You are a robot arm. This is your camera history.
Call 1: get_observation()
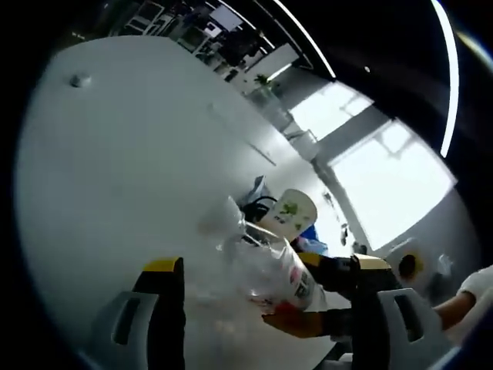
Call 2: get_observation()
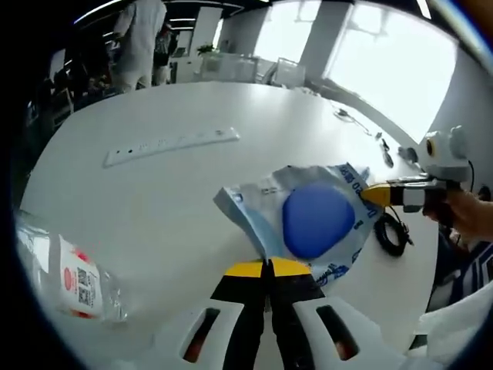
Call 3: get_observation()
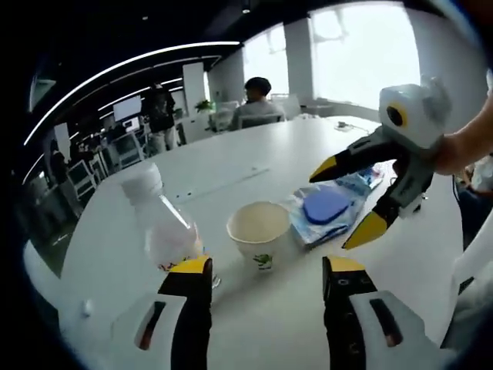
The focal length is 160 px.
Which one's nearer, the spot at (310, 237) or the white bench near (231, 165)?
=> The spot at (310, 237) is nearer the lens.
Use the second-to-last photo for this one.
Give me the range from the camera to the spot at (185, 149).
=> Somewhere near 27.7 cm.
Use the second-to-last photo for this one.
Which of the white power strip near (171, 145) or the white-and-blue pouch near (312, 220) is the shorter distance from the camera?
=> The white-and-blue pouch is nearer the lens.
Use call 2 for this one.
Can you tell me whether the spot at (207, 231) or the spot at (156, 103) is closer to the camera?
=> That's the spot at (207, 231).
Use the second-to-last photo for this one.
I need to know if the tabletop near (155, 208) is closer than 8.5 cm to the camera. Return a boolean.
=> false
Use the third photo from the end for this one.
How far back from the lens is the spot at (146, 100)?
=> Close to 19.7 cm.
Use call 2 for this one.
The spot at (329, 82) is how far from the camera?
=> Estimated at 192.7 cm.
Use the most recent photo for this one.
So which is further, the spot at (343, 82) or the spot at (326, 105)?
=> It would be the spot at (326, 105).
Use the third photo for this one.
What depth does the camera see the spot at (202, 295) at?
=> Roughly 7.2 cm.
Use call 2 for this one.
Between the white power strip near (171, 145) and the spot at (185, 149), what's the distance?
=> My estimate is 3.6 cm.
